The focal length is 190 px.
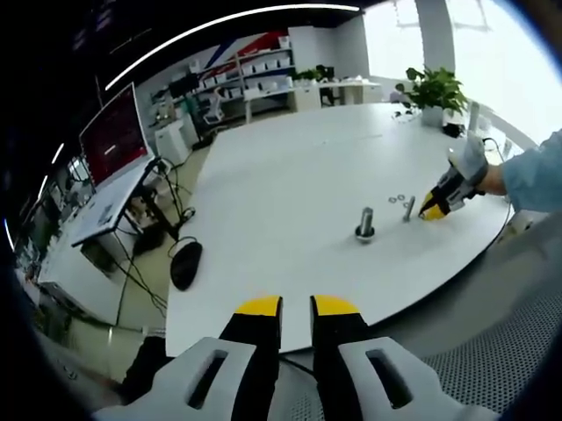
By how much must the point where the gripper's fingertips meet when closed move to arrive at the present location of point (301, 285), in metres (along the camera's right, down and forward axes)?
(0.017, 0.066, 0.160)

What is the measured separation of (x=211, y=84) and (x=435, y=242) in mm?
5653

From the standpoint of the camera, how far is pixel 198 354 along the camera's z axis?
0.047 m

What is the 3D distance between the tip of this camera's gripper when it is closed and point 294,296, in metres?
0.167

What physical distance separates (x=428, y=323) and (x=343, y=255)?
0.643ft

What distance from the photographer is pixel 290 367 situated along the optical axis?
7.56 inches

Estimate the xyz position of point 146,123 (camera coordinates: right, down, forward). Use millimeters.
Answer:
(-3623, -2237, 3115)

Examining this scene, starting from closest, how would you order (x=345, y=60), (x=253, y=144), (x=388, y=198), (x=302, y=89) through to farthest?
(x=388, y=198) → (x=253, y=144) → (x=302, y=89) → (x=345, y=60)

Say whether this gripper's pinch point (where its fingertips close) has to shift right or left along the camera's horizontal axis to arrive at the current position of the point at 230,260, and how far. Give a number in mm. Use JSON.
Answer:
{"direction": "left", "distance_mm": 119}

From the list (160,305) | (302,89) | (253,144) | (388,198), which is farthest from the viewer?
(302,89)

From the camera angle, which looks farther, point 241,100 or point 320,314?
point 241,100

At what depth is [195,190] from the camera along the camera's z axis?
1.861 feet

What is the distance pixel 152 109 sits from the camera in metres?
3.132

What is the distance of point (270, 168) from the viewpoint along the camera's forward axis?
568 millimetres

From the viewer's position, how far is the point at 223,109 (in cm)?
417.8

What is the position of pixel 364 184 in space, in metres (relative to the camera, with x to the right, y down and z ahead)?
(0.181, -0.072, 0.438)

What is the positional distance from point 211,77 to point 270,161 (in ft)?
17.060

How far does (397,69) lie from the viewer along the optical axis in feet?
7.389

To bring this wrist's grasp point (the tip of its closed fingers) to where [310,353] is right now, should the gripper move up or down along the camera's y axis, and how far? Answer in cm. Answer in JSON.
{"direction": "down", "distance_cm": 14.5}

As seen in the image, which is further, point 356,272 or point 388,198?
point 388,198

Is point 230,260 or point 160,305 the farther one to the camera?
point 160,305

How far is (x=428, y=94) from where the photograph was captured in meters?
0.610

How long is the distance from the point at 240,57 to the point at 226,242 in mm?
5459

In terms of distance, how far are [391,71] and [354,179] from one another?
3726mm

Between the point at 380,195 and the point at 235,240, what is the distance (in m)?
0.343

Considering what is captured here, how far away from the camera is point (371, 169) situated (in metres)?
0.484

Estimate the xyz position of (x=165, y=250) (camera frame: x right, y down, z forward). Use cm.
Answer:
(-121.3, 35.3, 145.0)
